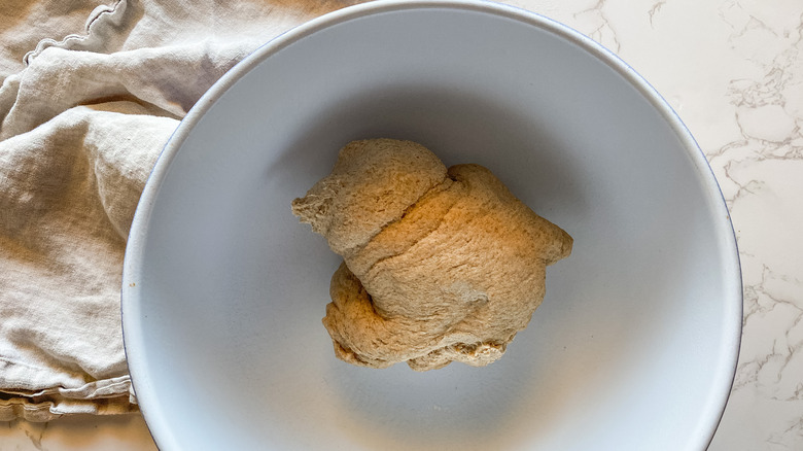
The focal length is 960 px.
> How much is the distance from pixel (170, 346) to the un-risen dough at (426, 256)? No need to be exact.
Just about 13 cm.
> Please tell me the depth of the un-risen dough at (426, 256) as seen from the camera. No need to be exact.
Estimated at 48 cm.
> What's the range from the camera to pixel (756, 34)? No need to be exact.
I'd say 53 cm.
> Pixel (170, 346) or pixel (463, 374), which one's closer?
Should be pixel (170, 346).
